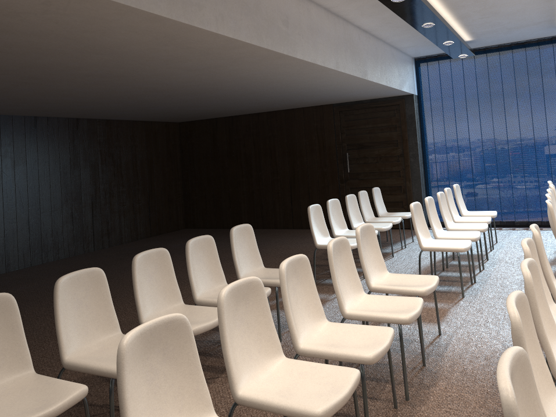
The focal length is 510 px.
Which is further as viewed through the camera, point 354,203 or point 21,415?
point 354,203

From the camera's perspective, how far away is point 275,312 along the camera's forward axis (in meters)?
5.11

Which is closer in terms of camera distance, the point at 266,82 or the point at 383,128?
the point at 266,82

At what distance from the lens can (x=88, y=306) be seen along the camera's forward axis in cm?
315

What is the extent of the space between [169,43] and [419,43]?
523 centimetres

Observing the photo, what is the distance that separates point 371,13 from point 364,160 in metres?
4.11

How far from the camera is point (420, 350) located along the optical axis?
12.9ft

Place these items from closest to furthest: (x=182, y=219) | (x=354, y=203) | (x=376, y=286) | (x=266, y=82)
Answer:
1. (x=376, y=286)
2. (x=266, y=82)
3. (x=354, y=203)
4. (x=182, y=219)

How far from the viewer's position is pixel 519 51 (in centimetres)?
835

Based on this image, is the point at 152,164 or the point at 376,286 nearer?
the point at 376,286

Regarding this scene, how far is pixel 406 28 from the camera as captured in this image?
22.4ft

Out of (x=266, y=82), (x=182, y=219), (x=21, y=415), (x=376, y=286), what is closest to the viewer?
(x=21, y=415)

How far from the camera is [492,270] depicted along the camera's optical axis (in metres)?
6.06

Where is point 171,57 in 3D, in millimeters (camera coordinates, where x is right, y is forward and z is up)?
(-976, 4517, 1371)

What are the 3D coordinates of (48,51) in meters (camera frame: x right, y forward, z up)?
(-1.85, 3.97, 1.25)

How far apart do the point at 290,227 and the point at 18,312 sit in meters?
8.04

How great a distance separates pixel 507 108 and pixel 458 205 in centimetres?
241

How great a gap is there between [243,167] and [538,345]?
914 cm

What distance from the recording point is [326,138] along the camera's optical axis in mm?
9976

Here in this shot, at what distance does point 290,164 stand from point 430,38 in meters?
4.48

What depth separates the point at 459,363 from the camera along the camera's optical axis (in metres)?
3.65

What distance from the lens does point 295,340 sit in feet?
9.31

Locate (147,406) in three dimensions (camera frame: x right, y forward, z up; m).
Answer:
(-0.47, 1.96, -0.70)
